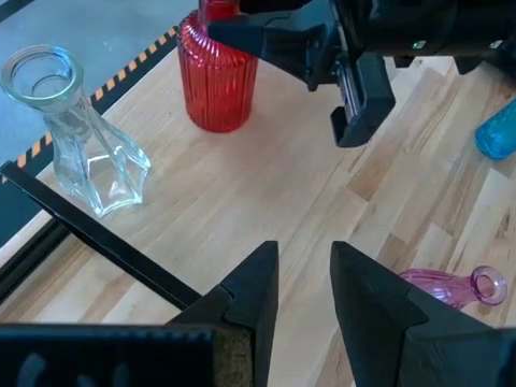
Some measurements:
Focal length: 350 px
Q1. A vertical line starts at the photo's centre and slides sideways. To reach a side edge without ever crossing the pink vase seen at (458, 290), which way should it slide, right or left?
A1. left

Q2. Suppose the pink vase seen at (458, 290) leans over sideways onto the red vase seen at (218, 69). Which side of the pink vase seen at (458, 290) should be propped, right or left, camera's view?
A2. left

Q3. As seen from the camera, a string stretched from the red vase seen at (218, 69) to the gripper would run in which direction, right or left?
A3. right

